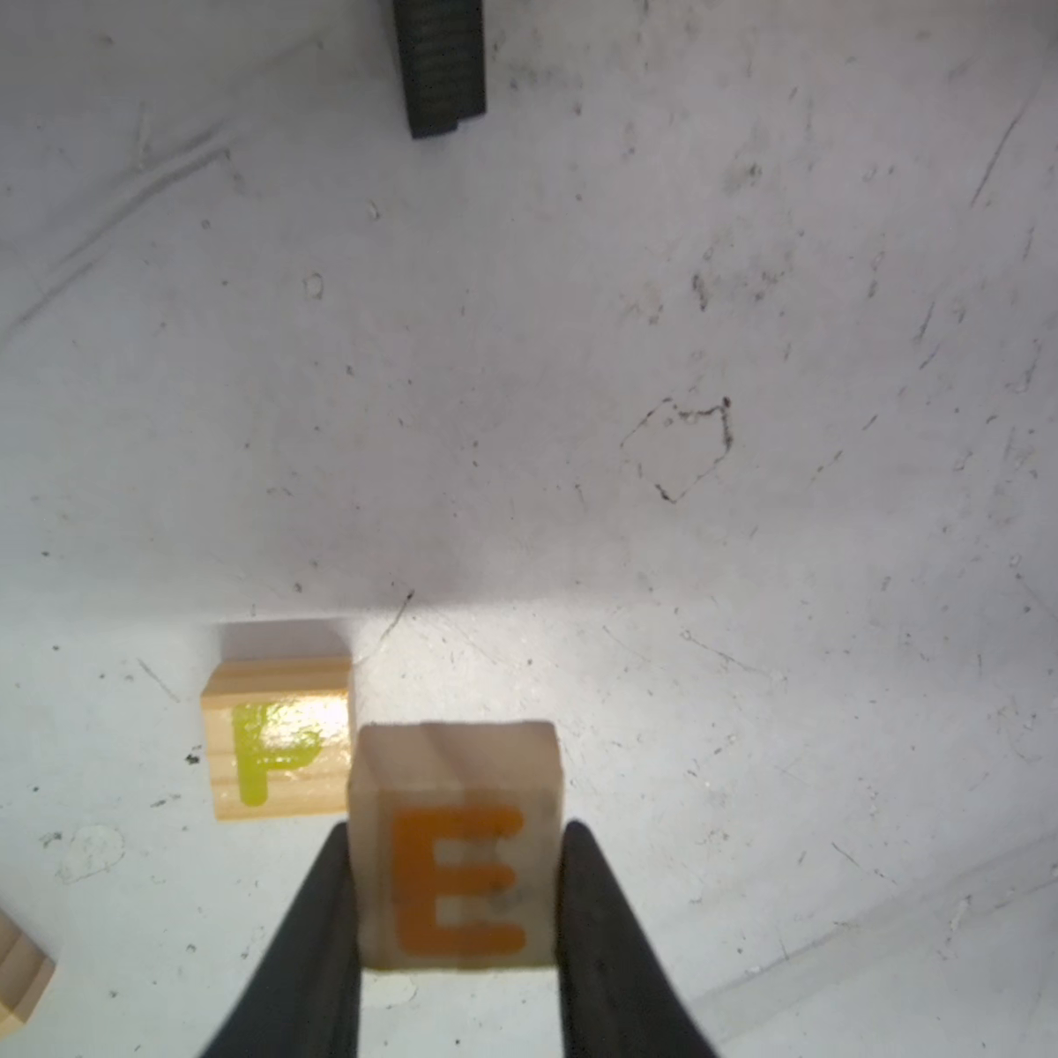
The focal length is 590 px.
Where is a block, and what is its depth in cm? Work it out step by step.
Location: (457, 791)
Edges: (350, 845), (560, 845)
Span in the image = 560 − 350 = 210 px
Physical span ≈ 2.9 cm
Distance from the camera = focal length × physical span ÷ span in the image = 590 × 2.9 ÷ 210 = 8.1 cm
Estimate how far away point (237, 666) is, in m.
0.131
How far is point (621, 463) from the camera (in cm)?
13.3
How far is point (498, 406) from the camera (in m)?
0.127
